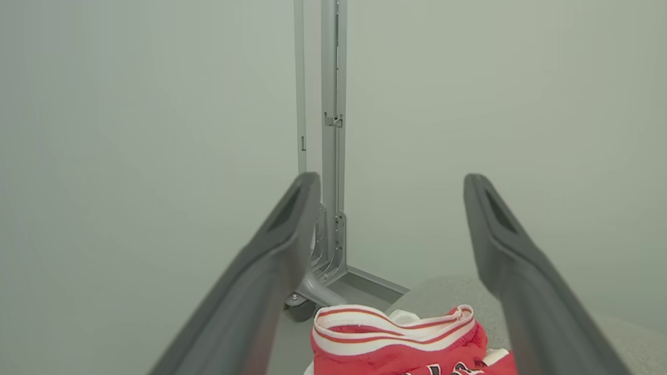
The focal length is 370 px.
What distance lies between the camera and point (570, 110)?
0.609 meters

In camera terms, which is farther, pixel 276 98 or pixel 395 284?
pixel 395 284

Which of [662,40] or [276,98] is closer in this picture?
[662,40]

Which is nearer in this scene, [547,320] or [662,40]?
[547,320]

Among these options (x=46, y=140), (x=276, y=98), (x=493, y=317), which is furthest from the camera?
(x=276, y=98)

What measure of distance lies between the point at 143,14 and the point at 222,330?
604 mm

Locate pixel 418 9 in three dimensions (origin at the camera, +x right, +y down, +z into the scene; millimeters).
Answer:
(179, -380, 736)

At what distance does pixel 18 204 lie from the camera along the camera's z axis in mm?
491

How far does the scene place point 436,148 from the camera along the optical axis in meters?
0.799

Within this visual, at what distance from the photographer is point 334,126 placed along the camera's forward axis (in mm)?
948

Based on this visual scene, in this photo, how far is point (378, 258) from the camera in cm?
99.5

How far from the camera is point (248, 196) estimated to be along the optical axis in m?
0.798

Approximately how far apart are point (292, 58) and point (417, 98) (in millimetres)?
289

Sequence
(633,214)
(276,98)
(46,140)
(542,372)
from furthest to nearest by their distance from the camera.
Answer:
(276,98)
(633,214)
(46,140)
(542,372)

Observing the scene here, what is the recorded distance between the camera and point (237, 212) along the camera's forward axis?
0.782 meters

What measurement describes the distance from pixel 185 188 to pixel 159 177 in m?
0.054

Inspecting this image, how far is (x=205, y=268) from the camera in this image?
2.473 feet

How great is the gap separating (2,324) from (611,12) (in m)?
1.007

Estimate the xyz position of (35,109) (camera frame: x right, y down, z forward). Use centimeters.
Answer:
(-36.7, -9.7, 47.7)

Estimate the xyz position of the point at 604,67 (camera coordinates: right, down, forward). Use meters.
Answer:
(0.464, -0.206, 0.558)

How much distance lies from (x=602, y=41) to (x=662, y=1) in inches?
3.92

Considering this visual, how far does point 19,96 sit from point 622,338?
74.0 cm

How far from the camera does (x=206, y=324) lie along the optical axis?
0.067 meters
